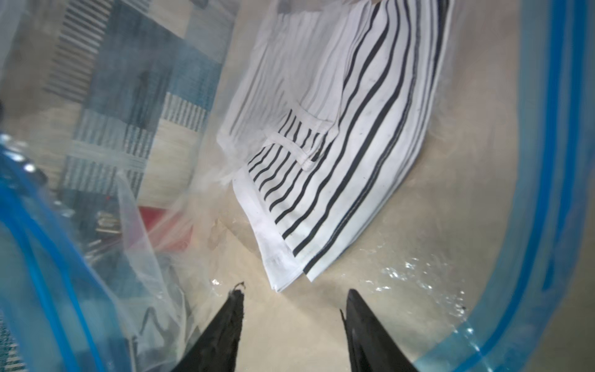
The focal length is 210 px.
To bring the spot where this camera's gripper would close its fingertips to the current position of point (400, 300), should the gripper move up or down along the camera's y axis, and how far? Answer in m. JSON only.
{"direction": "down", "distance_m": 0.022}

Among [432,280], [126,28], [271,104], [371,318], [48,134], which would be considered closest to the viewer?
[371,318]

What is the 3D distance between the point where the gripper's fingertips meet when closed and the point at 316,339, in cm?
11.5

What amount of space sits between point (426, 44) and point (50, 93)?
682mm

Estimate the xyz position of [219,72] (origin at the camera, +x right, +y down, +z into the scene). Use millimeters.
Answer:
(-230, -318, 637)

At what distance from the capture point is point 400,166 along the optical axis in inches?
6.16

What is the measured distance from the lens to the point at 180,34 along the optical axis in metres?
0.570

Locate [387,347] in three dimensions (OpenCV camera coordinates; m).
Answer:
(0.028, 0.047, 0.064)

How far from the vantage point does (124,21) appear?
498 millimetres

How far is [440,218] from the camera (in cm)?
13.3

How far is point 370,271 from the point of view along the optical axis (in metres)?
0.159

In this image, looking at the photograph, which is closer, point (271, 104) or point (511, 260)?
point (511, 260)

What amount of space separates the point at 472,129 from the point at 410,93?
0.048 meters

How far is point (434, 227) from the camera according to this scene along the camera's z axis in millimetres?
135

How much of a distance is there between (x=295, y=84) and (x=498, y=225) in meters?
0.239

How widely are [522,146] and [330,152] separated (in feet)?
0.405

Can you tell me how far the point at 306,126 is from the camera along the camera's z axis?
0.235 meters

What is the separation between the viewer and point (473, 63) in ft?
0.448

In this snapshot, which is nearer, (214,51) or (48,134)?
(48,134)

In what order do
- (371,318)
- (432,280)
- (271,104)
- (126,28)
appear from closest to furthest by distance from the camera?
(371,318) → (432,280) → (271,104) → (126,28)

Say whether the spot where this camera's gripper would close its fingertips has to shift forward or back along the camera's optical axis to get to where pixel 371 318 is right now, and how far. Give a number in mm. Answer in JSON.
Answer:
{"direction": "back", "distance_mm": 19}

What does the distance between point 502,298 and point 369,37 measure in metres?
0.202

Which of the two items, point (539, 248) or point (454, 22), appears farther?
point (454, 22)

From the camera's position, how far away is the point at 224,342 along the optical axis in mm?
70

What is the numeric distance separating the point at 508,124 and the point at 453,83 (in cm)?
4.2

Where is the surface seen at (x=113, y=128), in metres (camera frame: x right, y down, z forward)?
(-0.441, -0.126, 0.509)

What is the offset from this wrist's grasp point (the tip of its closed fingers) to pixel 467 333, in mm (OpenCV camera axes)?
(93, 25, 18)
